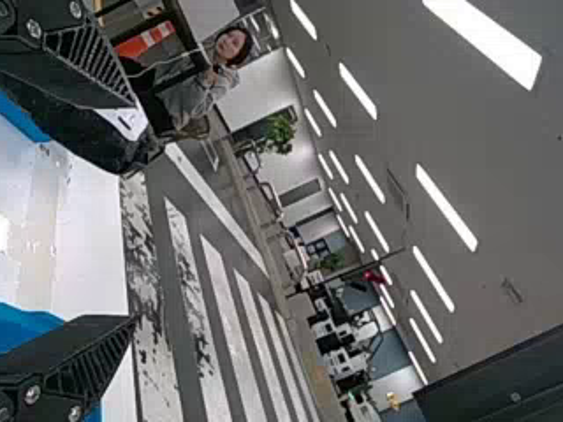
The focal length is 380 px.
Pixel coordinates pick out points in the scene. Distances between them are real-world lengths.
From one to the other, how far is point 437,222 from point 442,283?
1.381 m

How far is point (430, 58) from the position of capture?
349.0 cm

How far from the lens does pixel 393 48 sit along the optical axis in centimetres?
408.0

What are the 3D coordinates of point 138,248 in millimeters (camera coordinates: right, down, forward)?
(-943, 249, 2490)

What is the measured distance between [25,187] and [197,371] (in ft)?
7.617

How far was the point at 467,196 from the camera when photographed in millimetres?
3950

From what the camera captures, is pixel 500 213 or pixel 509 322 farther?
pixel 509 322

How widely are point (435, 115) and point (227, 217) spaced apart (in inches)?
128.99

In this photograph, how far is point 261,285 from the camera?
595.5 cm

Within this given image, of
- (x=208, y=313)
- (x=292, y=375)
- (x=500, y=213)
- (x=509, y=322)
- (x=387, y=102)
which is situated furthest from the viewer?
(x=292, y=375)

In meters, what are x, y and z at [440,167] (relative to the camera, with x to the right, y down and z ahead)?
(1.759, -0.478, 4.253)

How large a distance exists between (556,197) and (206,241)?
3.096 m

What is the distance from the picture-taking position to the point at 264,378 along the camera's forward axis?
151.71 inches

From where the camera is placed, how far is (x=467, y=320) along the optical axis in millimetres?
5574

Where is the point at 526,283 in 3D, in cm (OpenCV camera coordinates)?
(228.0, 67.9, 357.8)

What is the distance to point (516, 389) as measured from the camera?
4.384 feet

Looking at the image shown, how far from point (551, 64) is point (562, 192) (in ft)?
2.900

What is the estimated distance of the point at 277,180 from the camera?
8.065 meters

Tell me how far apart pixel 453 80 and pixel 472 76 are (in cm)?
26.9

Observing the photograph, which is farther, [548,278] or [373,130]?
[373,130]

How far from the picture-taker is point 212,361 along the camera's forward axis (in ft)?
9.219

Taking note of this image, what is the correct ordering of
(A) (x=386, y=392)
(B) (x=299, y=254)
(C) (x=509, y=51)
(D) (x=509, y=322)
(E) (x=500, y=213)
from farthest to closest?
(A) (x=386, y=392), (B) (x=299, y=254), (D) (x=509, y=322), (E) (x=500, y=213), (C) (x=509, y=51)

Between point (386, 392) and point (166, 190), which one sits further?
point (386, 392)
